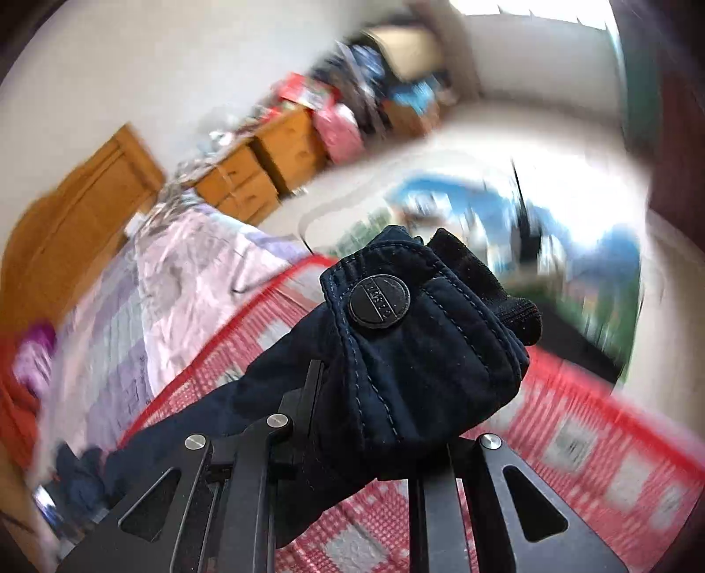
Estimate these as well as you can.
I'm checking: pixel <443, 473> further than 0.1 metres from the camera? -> Nope.
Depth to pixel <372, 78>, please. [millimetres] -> 1441 millimetres.
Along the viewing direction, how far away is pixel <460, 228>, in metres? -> 0.433 metres.
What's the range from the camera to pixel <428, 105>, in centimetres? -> 136.2 centimetres.
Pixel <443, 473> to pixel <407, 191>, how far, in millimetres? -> 623 millimetres.
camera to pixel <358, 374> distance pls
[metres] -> 0.080 metres.
